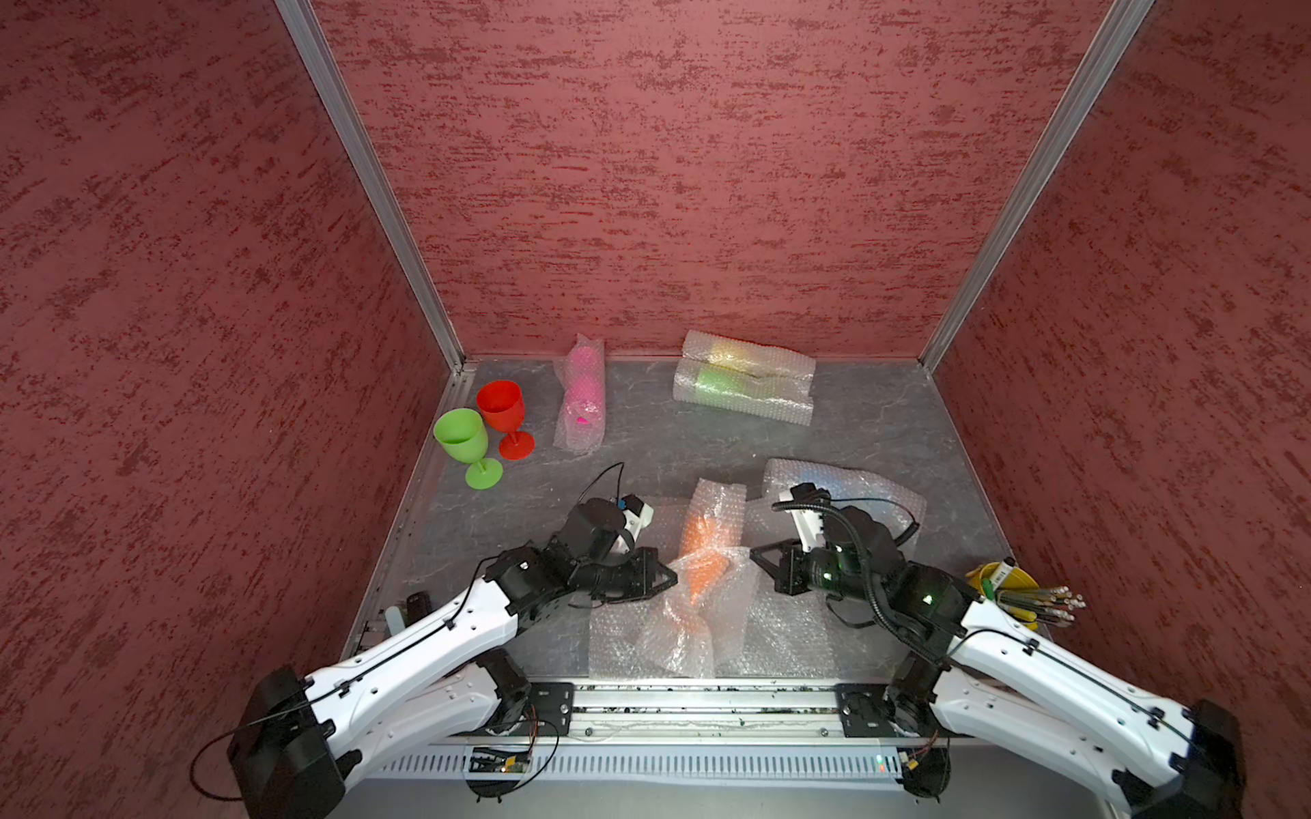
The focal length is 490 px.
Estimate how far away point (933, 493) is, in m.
1.013
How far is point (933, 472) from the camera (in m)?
1.039
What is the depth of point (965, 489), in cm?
101.1
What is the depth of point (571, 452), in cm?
105.4
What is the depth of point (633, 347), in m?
1.246
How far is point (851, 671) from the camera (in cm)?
79.6
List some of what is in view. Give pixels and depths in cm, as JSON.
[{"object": "pink glass in bubble wrap", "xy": [581, 409], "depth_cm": 103.2}, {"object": "red wine glass", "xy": [502, 403], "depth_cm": 95.5}, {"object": "white perforated cable duct", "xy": [876, 762], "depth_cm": 71.9}, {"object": "yellow glass in bubble wrap", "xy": [754, 359], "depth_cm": 112.7}]
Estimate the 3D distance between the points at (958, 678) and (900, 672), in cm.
7.4
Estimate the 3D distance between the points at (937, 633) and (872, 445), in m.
0.596
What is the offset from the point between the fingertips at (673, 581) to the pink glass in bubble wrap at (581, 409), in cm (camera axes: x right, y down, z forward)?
-19.2, -25.9, 28.4
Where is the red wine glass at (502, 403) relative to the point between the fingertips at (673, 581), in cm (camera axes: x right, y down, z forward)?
-33.0, -27.0, 20.6
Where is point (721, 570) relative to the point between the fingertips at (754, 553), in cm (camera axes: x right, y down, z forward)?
-4.9, 3.0, 0.7
